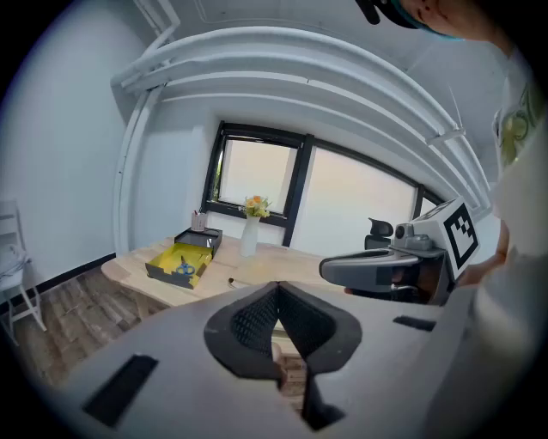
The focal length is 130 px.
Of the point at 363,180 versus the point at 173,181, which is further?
the point at 363,180

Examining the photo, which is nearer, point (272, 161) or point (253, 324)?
point (253, 324)

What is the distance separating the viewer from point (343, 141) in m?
1.064

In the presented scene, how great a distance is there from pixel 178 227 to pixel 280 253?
0.937 m

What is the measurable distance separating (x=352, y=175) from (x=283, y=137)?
2.742 feet

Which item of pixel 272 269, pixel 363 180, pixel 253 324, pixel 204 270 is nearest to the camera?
pixel 253 324

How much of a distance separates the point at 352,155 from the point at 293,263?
125.8 centimetres

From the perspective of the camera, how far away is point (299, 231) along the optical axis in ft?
4.365

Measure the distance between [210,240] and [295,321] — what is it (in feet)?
2.248

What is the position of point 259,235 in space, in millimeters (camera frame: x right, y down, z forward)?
(-149, 172, 1349)

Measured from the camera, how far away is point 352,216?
1300 millimetres

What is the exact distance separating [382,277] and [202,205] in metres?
1.426

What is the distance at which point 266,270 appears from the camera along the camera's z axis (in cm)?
55.0

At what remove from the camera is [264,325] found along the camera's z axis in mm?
76

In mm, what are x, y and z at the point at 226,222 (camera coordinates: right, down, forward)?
(-508, 37, 1335)

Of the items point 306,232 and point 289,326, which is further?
point 306,232

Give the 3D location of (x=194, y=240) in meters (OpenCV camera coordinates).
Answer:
(-0.416, 0.108, 0.615)

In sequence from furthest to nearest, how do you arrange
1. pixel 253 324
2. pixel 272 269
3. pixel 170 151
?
pixel 170 151 > pixel 272 269 > pixel 253 324

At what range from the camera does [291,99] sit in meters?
0.860

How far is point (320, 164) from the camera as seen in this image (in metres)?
1.244

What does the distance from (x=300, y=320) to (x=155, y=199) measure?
4.987 ft

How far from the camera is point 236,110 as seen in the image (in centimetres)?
92.0

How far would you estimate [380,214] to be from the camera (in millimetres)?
1286
